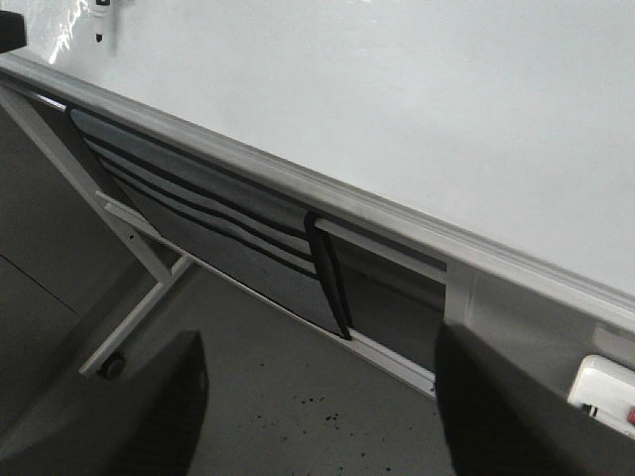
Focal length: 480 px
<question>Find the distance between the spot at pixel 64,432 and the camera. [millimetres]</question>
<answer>72 mm</answer>
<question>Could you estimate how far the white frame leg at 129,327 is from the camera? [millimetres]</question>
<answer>1213 mm</answer>
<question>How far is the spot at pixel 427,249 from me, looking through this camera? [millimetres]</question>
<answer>302 mm</answer>
